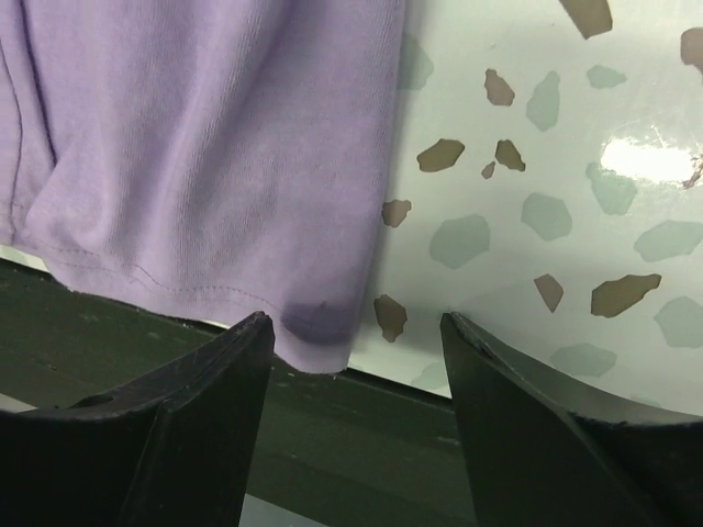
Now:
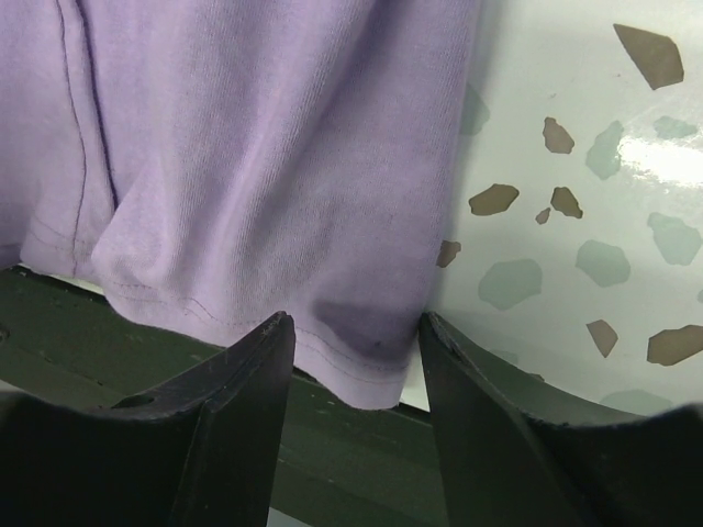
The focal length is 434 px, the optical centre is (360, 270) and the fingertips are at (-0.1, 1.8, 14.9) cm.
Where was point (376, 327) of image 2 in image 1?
[322, 287]
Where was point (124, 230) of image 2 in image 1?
[62, 190]
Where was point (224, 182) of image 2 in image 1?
[164, 138]
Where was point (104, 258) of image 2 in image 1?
[41, 221]
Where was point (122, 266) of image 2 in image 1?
[60, 229]
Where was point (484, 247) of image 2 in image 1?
[434, 205]
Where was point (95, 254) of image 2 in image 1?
[30, 216]
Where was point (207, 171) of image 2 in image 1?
[145, 126]
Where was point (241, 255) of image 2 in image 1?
[183, 214]
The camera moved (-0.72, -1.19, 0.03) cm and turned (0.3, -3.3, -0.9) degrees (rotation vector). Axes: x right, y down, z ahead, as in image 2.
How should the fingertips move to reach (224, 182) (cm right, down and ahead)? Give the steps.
Same point in image 1: (164, 138)
Lens distortion: small
Without the rotation = (164, 138) rotated by (-0.3, 3.3, 0.9) degrees = (196, 141)
Shift in y = 141 - 182 = -41 px
Pixels from centre = 141 - 270 = -129 px
Depth = (focal length · move down - pixels from centre · move ahead) / shift = (434 · (-1.19) - (-129) · 0.03) / (-41) = (-516.46 - (-3.87)) / (-41) = -512.59 / (-41) = 12.5 cm
Right of the camera = (x - centre x) · depth / focal length = (224 - 360) · 12.5 / 434 = -3.9 cm
Down from the camera = (y - centre y) · depth / focal length = (182 - 270) · 12.5 / 434 = -2.5 cm
From the fingertips = (right, down, depth) - fingertips = (-3.9, -2.5, 12.5) - (-0.1, 1.8, 14.9) = (-3.8, -4.3, -2.4) cm
Between the fingers? no
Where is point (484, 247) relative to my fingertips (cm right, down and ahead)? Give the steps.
Same point in image 1: (434, 205)
Lens distortion: small
Without the rotation = (434, 205) rotated by (-0.3, 3.3, 0.9) degrees = (461, 208)
Shift in y = 208 - 247 = -39 px
Pixels from centre = 208 - 270 = -62 px
Depth = (focal length · move down - pixels from centre · move ahead) / shift = (434 · (-1.19) - (-62) · 0.03) / (-39) = (-516.46 - (-1.86)) / (-39) = -514.6 / (-39) = 13.2 cm
Right of the camera = (x - centre x) · depth / focal length = (484 - 360) · 13.2 / 434 = 3.8 cm
Down from the camera = (y - centre y) · depth / focal length = (247 - 270) · 13.2 / 434 = -0.7 cm
From the fingertips = (right, down, depth) - fingertips = (3.8, -0.7, 13.2) - (-0.1, 1.8, 14.9) = (3.9, -2.5, -1.7) cm
Between the fingers? no
